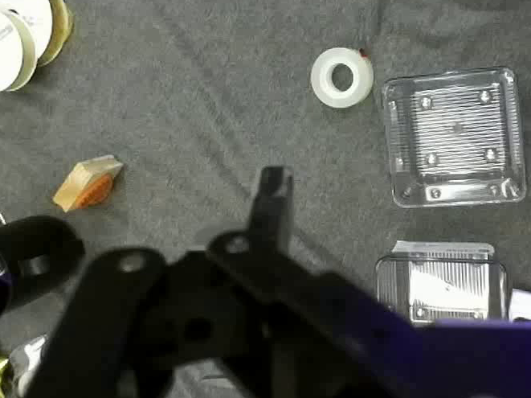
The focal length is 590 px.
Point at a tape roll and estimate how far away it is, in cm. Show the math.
Pixel: (340, 55)
Endpoints: (311, 77), (373, 77)
Apparent size = 373 - 311 = 62 px
True size ~ 5.6 cm
Distance = focal length * true size / apparent size = 590 * 5.6 / 62 = 53.3 cm
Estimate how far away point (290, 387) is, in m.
0.098
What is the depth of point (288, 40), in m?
0.547
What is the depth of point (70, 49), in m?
0.609
